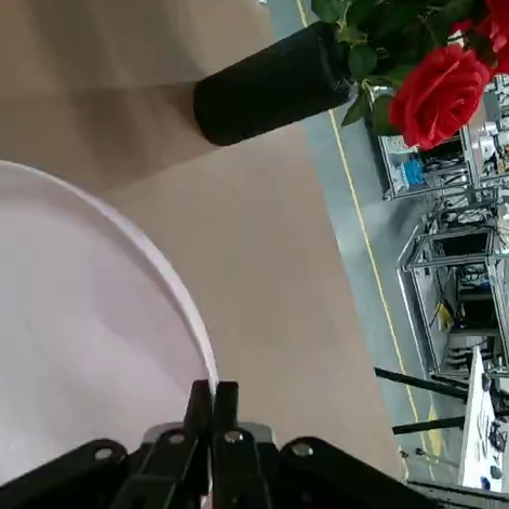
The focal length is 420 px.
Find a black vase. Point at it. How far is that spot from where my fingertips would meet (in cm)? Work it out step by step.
Where the fingertips would meet: at (218, 398), depth: about 15.6 cm
Black vase: at (296, 79), depth: about 46.6 cm
Forward = object depth - fingertip depth = 46.6 - 15.6 = 31.0 cm
Right of the fingertips: about 7.0 cm
Down from the fingertips: about -24.7 cm
Straight-line distance = sqrt(forward^2 + right^2 + down^2) = sqrt(31.0^2 + 7.0^2 + (-24.7)^2) = 40.3 cm
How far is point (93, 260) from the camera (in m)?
0.165
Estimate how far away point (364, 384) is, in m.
0.892
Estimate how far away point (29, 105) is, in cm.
36.8
